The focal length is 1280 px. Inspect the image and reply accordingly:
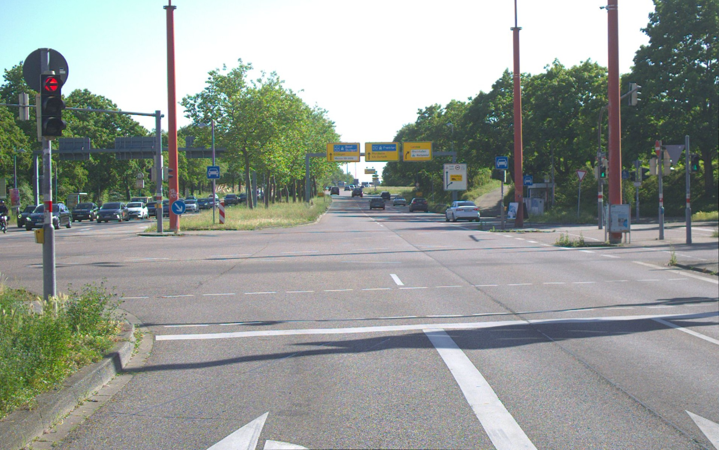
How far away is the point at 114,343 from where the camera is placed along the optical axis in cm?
1143

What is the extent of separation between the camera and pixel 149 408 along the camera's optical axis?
934 centimetres

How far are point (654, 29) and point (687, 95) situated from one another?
6.46 m

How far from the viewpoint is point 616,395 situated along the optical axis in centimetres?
1006

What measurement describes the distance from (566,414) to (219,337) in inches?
227

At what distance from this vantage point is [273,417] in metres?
9.00

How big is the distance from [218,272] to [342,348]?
13.5 metres

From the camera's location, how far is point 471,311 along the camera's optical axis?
57.9 ft

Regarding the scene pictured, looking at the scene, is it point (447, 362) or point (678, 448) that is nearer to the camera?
point (678, 448)

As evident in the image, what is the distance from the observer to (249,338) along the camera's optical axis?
14.1 metres

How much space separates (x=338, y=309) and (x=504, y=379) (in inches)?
288

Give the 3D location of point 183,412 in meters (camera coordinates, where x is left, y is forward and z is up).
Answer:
(1.23, 9.10, -1.35)

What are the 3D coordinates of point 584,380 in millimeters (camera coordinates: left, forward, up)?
(-1933, 10906, -1353)

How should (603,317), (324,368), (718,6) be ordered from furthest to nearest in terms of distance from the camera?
(718,6)
(603,317)
(324,368)

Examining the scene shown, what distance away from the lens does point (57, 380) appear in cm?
927

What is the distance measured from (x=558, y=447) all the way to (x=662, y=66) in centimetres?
7220

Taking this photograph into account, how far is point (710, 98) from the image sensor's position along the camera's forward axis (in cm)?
7232

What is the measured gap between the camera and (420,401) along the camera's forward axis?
969 centimetres

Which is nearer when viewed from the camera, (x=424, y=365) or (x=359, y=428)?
(x=359, y=428)

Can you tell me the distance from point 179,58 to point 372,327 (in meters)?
44.5

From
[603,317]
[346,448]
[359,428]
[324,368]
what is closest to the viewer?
[346,448]

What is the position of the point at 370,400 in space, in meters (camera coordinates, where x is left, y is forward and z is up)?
(-0.10, 9.86, -1.37)

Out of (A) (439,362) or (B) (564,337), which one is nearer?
(A) (439,362)
